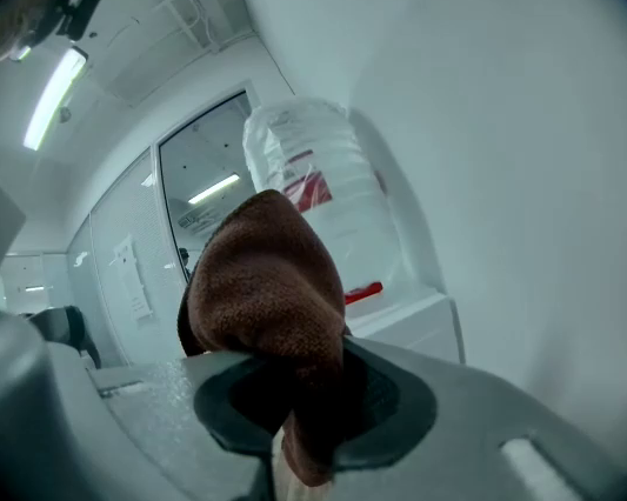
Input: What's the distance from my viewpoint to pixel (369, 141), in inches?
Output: about 12.0 in
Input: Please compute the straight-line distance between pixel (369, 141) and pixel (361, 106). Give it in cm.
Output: about 6.9 cm
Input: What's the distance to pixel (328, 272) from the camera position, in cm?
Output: about 10.2 cm
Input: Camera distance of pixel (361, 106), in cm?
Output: about 26.3 cm
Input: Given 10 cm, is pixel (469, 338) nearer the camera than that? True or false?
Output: false
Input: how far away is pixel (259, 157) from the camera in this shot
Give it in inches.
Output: about 12.0 in
